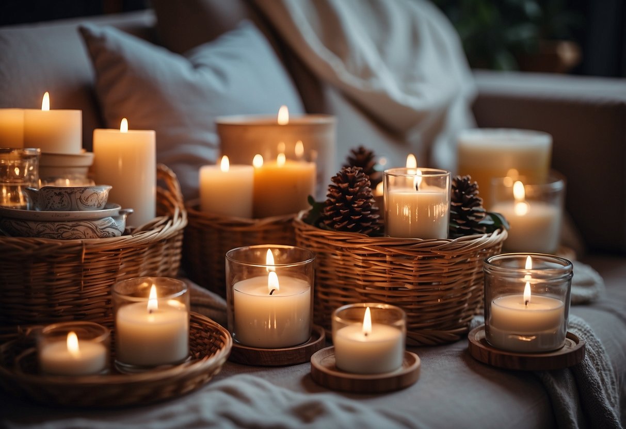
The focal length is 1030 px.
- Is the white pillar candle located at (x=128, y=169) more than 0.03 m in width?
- yes
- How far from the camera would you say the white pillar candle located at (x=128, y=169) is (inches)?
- It's roughly 49.3 in from the lens.
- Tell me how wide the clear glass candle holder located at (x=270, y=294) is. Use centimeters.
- Probably around 9.6 cm.
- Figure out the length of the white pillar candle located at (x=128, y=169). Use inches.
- 4.7 in, roughly.
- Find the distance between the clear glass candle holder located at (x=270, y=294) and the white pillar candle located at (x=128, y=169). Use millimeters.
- roughly 253 mm
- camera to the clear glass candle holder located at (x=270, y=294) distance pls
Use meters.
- Somewhere near 1.145 m.
